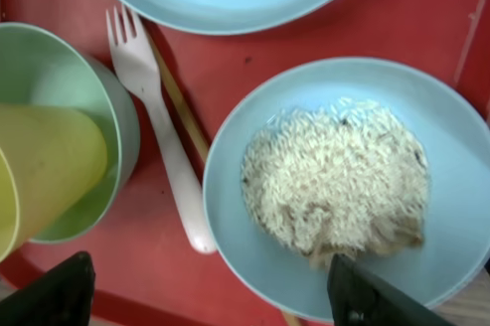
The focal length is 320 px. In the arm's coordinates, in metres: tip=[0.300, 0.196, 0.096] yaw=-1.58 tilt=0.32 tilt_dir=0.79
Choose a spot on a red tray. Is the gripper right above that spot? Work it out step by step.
Red tray: pixel (442, 21)
Where the gripper would land: (249, 177)
Error right in the image ≈ 0.089 m
Error up in the image ≈ 0.082 m
Image right, in the arm's axes = (cos(yaw), sin(yaw)) = (cos(-1.58), sin(-1.58)) = (-0.009, -1.000)
Image up, in the arm's axes = (-sin(yaw), cos(yaw)) = (1.000, -0.009)
Move = error right · image right + error up · image up = 0.089 · (-0.009, -1.000) + 0.082 · (1.000, -0.009) = (0.081, -0.090) m
New position = tip + move = (0.300, 0.196) + (0.081, -0.090) = (0.381, 0.106) m
Length of the move = √(0.081² + (-0.090)²) = 0.121 m
Lined up (within 0.02 m)? 0.121 ≥ 0.02, so no
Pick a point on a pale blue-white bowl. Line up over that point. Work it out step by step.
Pale blue-white bowl: pixel (430, 270)
Where the gripper would land: (249, 177)
Error right in the image ≈ 0.086 m
Error up in the image ≈ -0.029 m
Image right, in the arm's axes = (cos(yaw), sin(yaw)) = (cos(-1.58), sin(-1.58)) = (-0.009, -1.000)
Image up, in the arm's axes = (-sin(yaw), cos(yaw)) = (1.000, -0.009)
Move = error right · image right + error up · image up = 0.086 · (-0.009, -1.000) + (-0.029) · (1.000, -0.009) = (-0.030, -0.086) m
New position = tip + move = (0.300, 0.196) + (-0.030, -0.086) = (0.270, 0.110) m
Length of the move = √((-0.030)² + (-0.086)²) = 0.091 m
Lined up before the move (within 0.02 m)? 0.091 ≥ 0.02, so no
